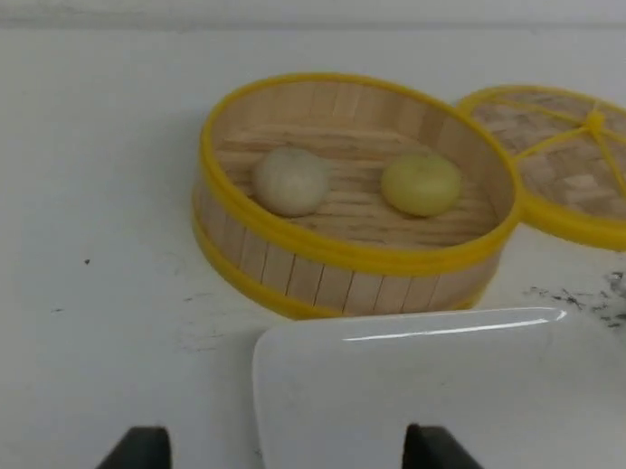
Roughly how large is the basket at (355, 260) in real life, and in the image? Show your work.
Real size ≈ 22.4 cm
Edges: (193, 196), (517, 196)
Apparent size = 517 − 193 = 324 px
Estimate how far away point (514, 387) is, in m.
0.50
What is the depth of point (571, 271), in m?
0.60
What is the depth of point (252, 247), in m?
0.51
